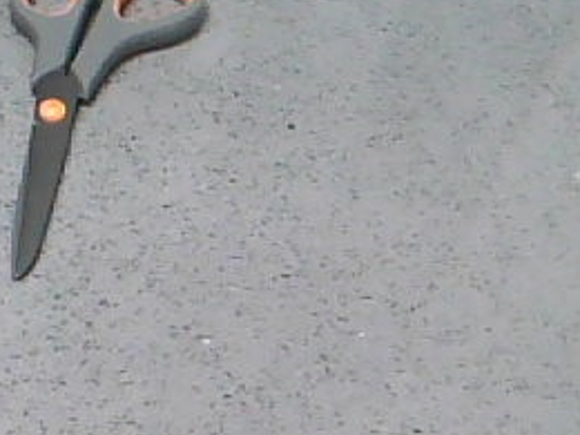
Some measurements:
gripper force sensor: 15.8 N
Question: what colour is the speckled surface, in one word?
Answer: grey

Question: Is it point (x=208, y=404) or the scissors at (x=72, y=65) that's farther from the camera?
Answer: the scissors at (x=72, y=65)

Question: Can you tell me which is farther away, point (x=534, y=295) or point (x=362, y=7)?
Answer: point (x=362, y=7)

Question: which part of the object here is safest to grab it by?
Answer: by the handles, not the blades

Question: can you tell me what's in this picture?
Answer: a pair of dark scissors with orange accents is lying on a speckled grey surface, partly cut off at the top left.

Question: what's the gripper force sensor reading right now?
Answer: the gripper force sensor reads 15.8 N.

